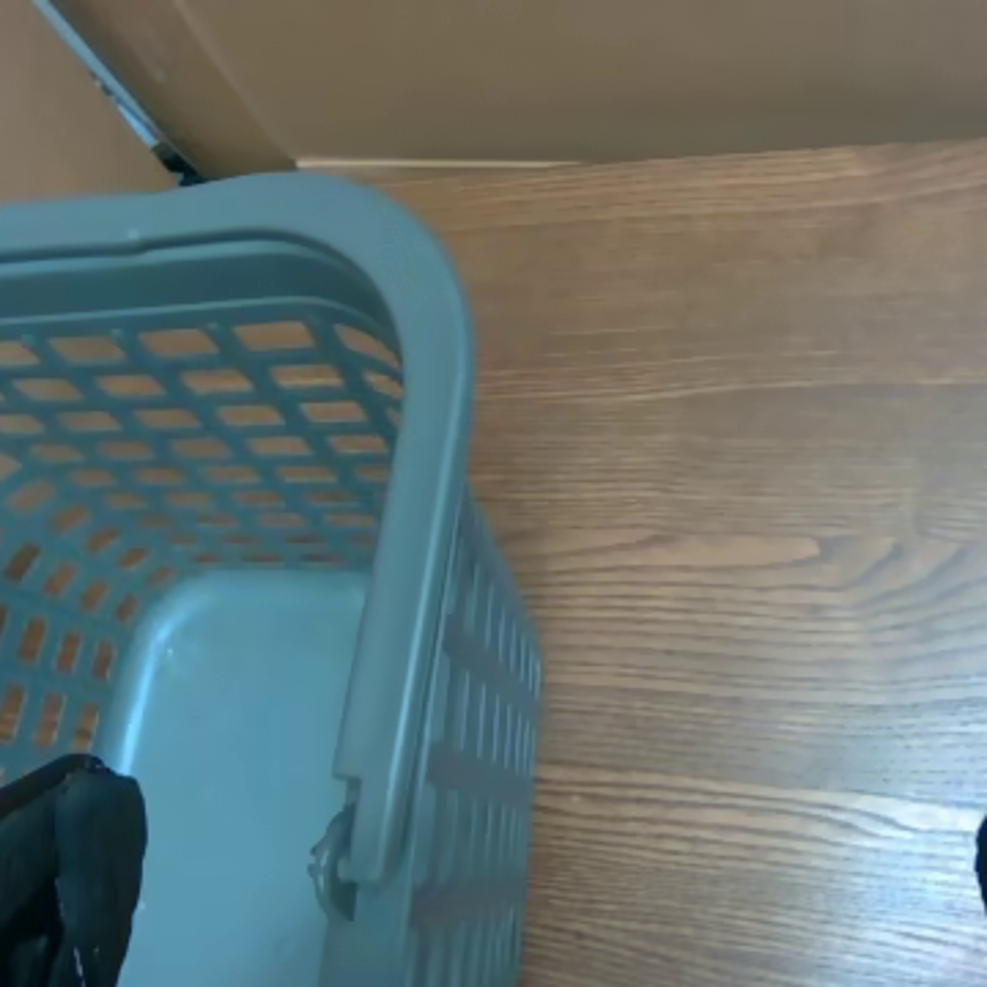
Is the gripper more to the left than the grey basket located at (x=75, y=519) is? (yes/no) No.
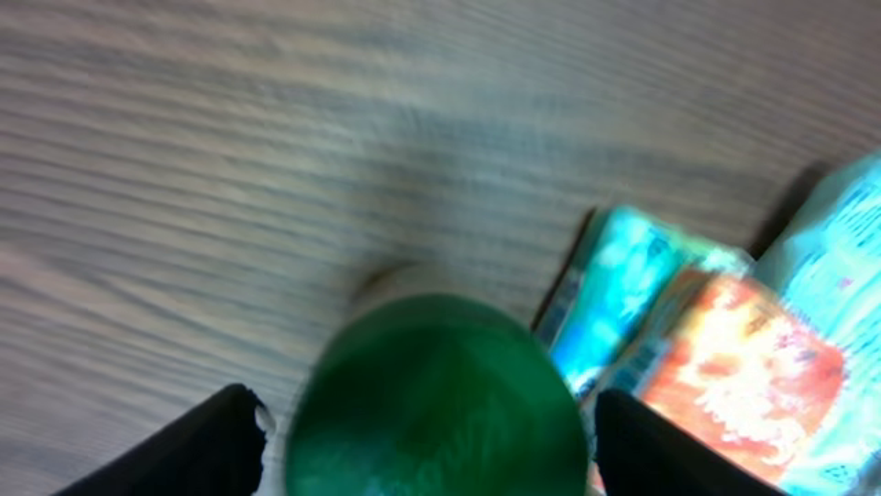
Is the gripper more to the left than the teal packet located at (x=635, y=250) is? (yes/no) Yes.
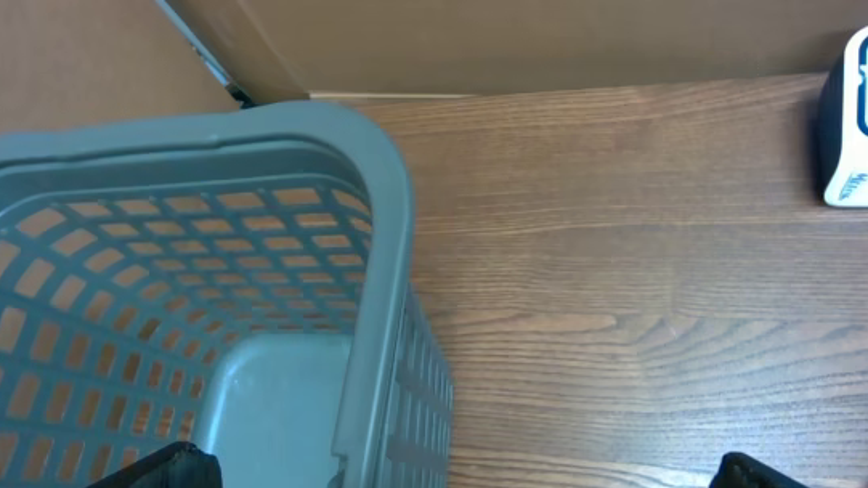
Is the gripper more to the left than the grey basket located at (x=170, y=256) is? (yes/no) No.
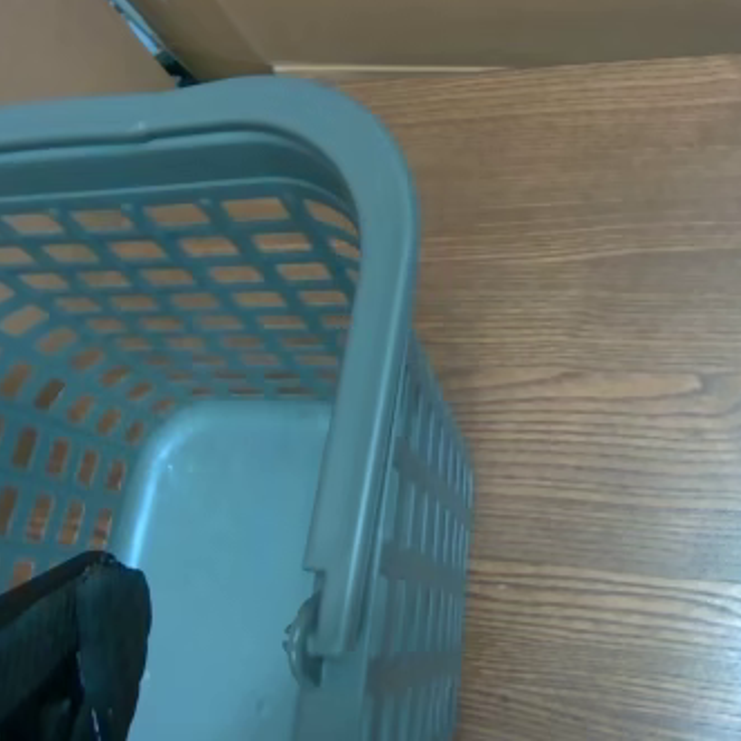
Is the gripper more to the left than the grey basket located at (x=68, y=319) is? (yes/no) No.
